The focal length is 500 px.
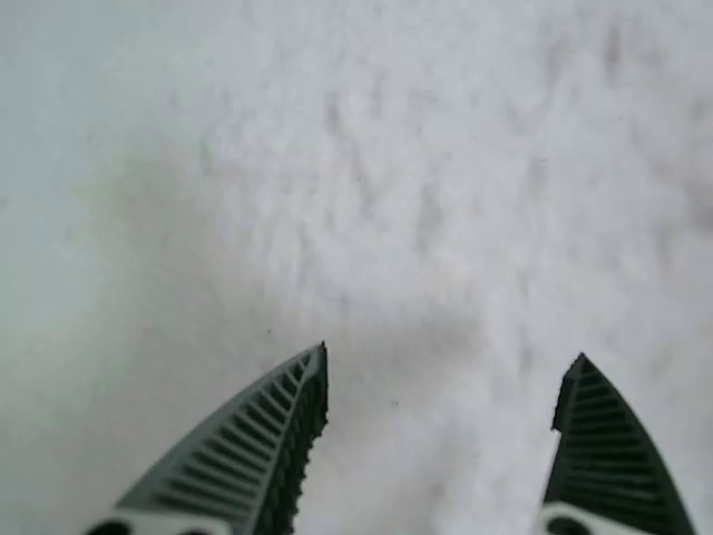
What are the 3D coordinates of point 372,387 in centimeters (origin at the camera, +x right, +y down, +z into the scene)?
(0.5, 3.7, 15.9)

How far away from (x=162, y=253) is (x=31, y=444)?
3.24 inches

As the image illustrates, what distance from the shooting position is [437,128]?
0.560 ft

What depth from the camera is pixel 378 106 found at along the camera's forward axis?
17.6 cm

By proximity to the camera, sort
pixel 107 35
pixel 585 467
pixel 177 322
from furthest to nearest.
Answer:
pixel 107 35
pixel 177 322
pixel 585 467

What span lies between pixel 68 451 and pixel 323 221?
12.1 centimetres

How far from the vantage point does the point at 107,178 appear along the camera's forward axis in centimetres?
19.4

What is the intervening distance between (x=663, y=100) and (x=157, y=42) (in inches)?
7.24

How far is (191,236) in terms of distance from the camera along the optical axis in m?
0.182

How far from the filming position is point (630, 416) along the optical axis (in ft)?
0.318

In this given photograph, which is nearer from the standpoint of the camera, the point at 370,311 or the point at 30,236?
the point at 370,311

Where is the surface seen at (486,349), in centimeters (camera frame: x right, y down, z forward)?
(3.9, 2.5, 15.4)

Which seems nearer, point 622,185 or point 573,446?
point 573,446

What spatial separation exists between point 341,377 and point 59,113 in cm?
15.7

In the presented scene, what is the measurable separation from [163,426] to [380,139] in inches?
4.83

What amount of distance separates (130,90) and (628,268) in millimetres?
190

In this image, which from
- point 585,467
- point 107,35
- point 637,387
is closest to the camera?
point 585,467

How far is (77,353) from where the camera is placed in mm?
183

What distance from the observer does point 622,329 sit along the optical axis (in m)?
0.148

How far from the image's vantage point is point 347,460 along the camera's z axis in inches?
6.18

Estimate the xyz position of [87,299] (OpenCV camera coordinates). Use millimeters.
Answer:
(-100, 11, 186)

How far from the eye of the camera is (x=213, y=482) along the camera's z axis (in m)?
0.084

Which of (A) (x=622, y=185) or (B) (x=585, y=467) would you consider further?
(A) (x=622, y=185)
